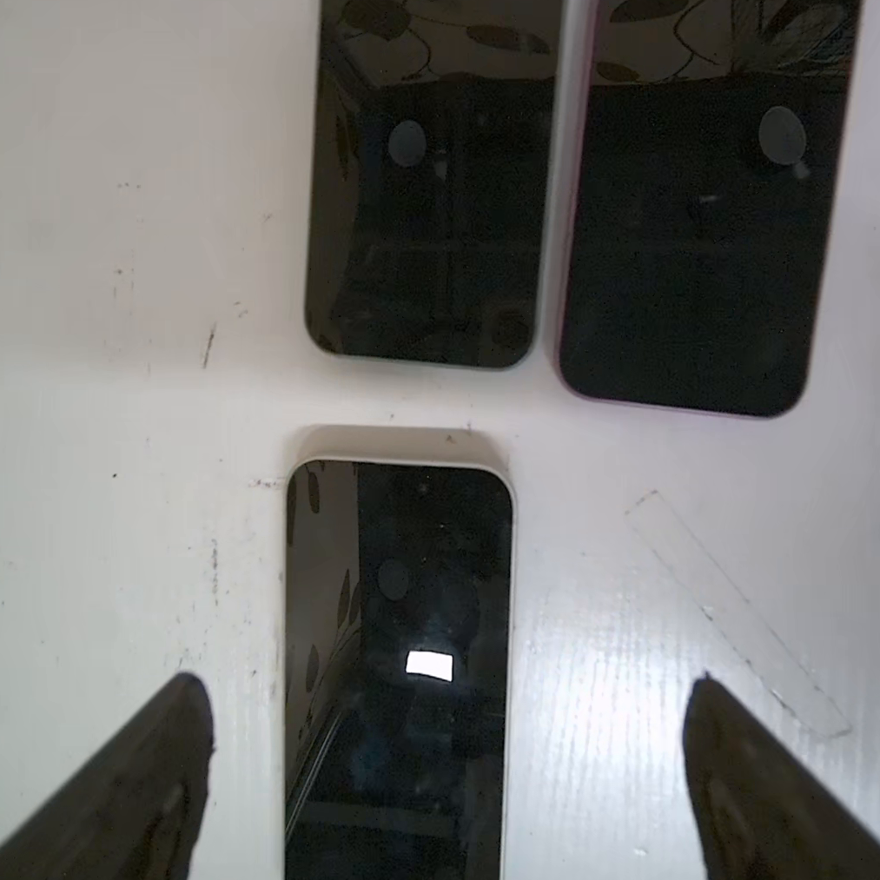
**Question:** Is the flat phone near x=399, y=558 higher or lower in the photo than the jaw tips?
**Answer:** higher

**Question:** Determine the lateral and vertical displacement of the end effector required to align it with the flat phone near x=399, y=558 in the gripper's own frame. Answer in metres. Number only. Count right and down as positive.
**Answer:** [-0.015, 0.039]

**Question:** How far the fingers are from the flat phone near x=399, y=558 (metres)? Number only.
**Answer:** 0.085

